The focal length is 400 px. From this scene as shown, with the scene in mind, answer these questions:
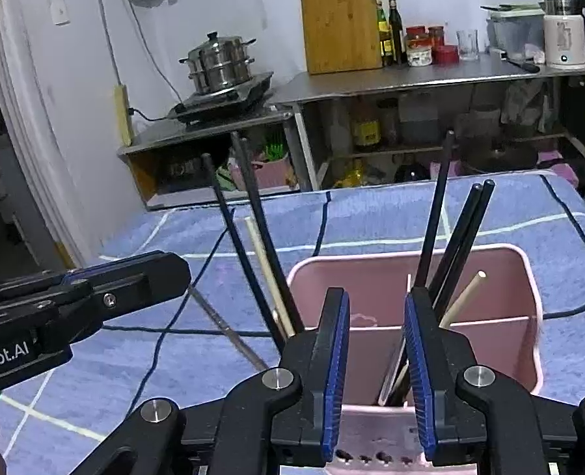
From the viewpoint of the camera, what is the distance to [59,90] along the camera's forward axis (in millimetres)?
1168

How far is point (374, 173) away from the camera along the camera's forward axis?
1.681m

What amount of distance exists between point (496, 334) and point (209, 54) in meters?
1.420

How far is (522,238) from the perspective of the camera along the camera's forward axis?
417 mm

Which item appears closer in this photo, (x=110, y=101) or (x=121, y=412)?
(x=121, y=412)

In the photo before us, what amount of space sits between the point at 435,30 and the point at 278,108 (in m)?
0.709

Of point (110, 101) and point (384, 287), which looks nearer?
point (384, 287)

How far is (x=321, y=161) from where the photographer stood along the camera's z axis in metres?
1.483

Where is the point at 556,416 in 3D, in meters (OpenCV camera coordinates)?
(0.051, 0.038, 0.062)

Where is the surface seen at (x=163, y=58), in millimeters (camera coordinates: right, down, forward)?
(-642, -807, 1686)

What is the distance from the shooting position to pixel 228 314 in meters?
0.459

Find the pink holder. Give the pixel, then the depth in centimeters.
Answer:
(520,285), 20.7 centimeters

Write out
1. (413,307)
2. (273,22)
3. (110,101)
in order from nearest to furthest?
(413,307) < (110,101) < (273,22)

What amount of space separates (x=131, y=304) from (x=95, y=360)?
1.214 ft

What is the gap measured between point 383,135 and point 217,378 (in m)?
1.367

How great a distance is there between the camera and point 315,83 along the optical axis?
1.382 metres

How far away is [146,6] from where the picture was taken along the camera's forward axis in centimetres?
155.3

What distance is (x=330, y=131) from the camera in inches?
60.96
